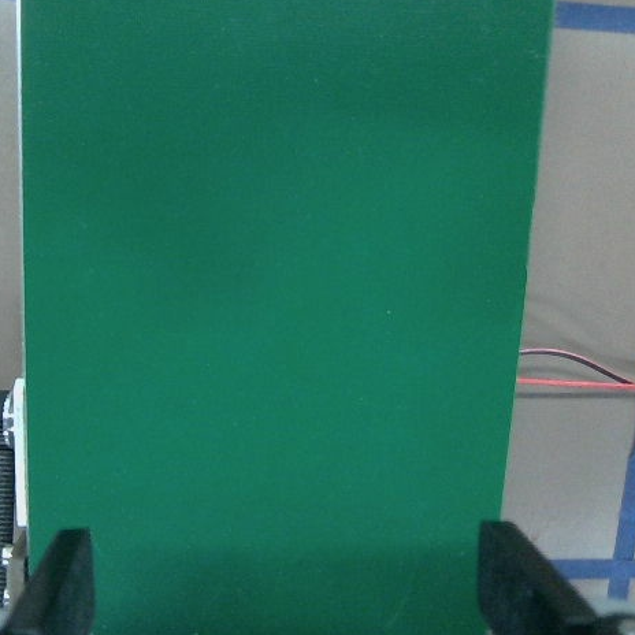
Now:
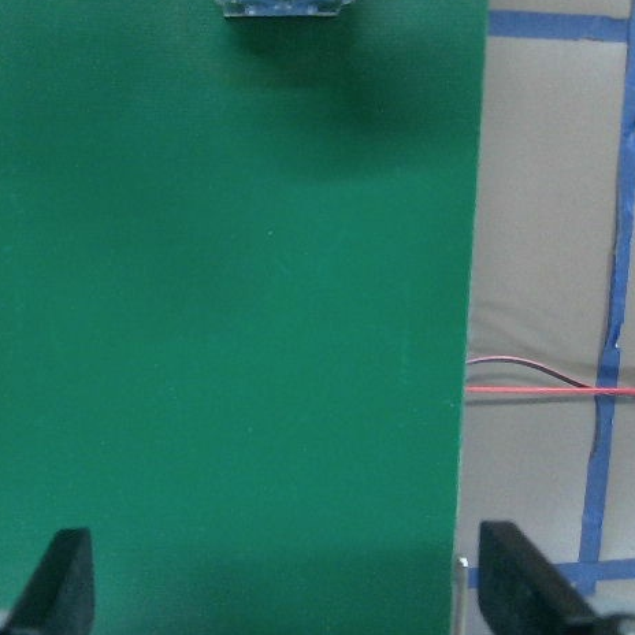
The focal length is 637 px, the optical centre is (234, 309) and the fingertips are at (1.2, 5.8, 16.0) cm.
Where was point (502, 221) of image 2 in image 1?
[551, 215]
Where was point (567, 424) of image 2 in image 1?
[608, 420]
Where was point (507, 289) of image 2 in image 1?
[552, 283]
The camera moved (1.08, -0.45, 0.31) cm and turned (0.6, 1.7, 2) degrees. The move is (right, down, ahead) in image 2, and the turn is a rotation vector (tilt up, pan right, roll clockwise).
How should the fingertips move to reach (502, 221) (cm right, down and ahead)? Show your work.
Same point in image 1: (551, 215)
Lens distortion: small
With the camera's turn undone = (551, 215) rotated by (-0.6, -1.7, -2) degrees = (524, 213)
Parallax in x = 524 − 502 = 22 px
Pixels from centre = 524 − 234 = 290 px
Depth = (focal length × move right − pixels from centre × move ahead) / parallax = (637 × 1.08 − 290 × 0.31) / 22 = (687.96 − 89.9) / 22 = 598.06 / 22 = 27.2 cm
Right of the camera = (x − centre x) × depth / focal length = (502 − 234) × 27.2 / 637 = 11.4 cm
Down from the camera = (y − centre y) × depth / focal length = (221 − 309) × 27.2 / 637 = -3.8 cm
Offset = (right, down, depth) − fingertips = (11.4, -3.8, 27.2) − (1.2, 5.8, 16.0) = (10.2, -9.6, 11.2) cm
If I closed now, would that point be between the fingertips? no
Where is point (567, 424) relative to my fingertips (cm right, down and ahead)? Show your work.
Same point in image 1: (608, 420)
Lens distortion: small
With the camera's turn undone = (608, 420) rotated by (-0.6, -1.7, -2) degrees = (587, 412)
Parallax in x = 587 − 567 = 20 px
Pixels from centre = 587 − 234 = 353 px
Depth = (focal length × move right − pixels from centre × move ahead) / parallax = (637 × 1.08 − 353 × 0.31) / 20 = (687.96 − 109.43) / 20 = 578.53 / 20 = 28.9 cm
Right of the camera = (x − centre x) × depth / focal length = (567 − 234) × 28.9 / 637 = 15.1 cm
Down from the camera = (y − centre y) × depth / focal length = (424 − 309) × 28.9 / 637 = 5.2 cm
Offset = (right, down, depth) − fingertips = (15.1, 5.2, 28.9) − (1.2, 5.8, 16.0) = (13.9, -0.6, 12.9) cm
If I closed now, would that point be between the fingertips? no
